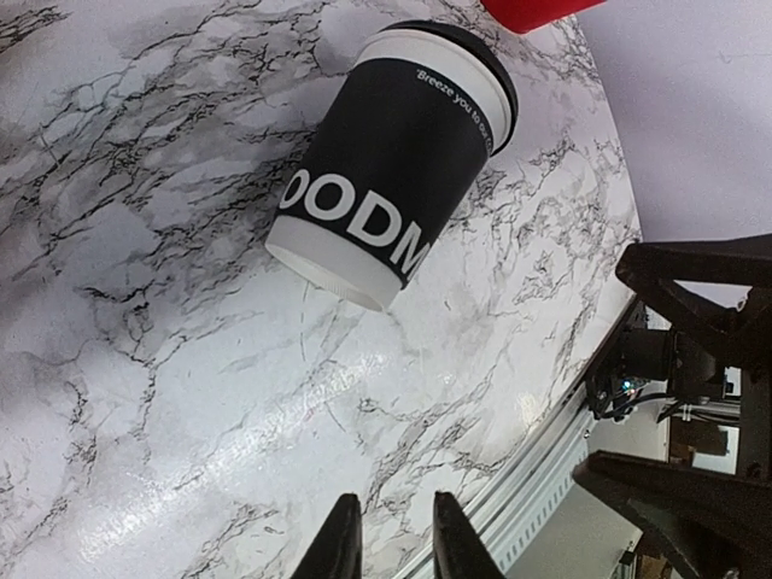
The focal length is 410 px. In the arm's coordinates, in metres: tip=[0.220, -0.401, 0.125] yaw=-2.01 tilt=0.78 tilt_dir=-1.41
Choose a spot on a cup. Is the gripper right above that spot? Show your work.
Cup: pixel (425, 107)
Spot straight below the gripper: (247, 407)
Gap right in the image ≈ 0.047 m
Gap up in the image ≈ 0.126 m
Image right, in the arm's axes = (cos(yaw), sin(yaw)) = (cos(-2.01), sin(-2.01)) = (-0.425, -0.905)
Image up, in the arm's axes = (-sin(yaw), cos(yaw)) = (0.905, -0.425)
Move = gap right · image right + gap up · image up = 0.047 · (-0.425, -0.905) + 0.126 · (0.905, -0.425) = (0.094, -0.096) m
New position = tip + move = (0.220, -0.401) + (0.094, -0.096) = (0.314, -0.497) m
Length of the move = √(0.094² + (-0.096)²) = 0.134 m
Lined up (within 0.02 m)? 0.134 ≥ 0.02, so no
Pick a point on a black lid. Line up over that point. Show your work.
Black lid: pixel (451, 33)
Spot straight below the gripper: (247, 407)
Gap right in the image ≈ 0.062 m
Gap up in the image ≈ 0.167 m
Image right, in the arm's axes = (cos(yaw), sin(yaw)) = (cos(-2.01), sin(-2.01)) = (-0.425, -0.905)
Image up, in the arm's axes = (-sin(yaw), cos(yaw)) = (0.905, -0.425)
Move = gap right · image right + gap up · image up = 0.062 · (-0.425, -0.905) + 0.167 · (0.905, -0.425) = (0.125, -0.127) m
New position = tip + move = (0.220, -0.401) + (0.125, -0.127) = (0.345, -0.528) m
Length of the move = √(0.125² + (-0.127)²) = 0.178 m
Lined up already (within 0.02 m)? 0.178 ≥ 0.02, so no
